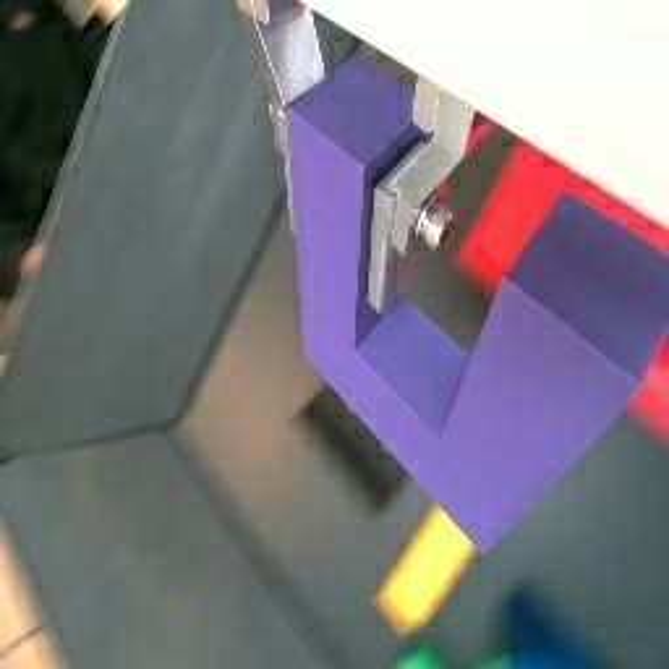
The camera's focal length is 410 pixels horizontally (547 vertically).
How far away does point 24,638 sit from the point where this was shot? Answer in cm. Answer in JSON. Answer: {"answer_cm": 56.8}
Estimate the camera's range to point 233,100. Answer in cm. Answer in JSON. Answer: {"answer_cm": 45.0}
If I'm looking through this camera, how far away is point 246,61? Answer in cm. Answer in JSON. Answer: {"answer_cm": 44.2}
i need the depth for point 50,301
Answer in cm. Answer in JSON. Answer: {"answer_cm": 47.1}
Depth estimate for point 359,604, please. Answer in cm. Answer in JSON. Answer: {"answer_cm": 44.8}
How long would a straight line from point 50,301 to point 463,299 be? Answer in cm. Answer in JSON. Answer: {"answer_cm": 46.4}
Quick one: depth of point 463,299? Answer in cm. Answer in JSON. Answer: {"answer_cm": 41.1}
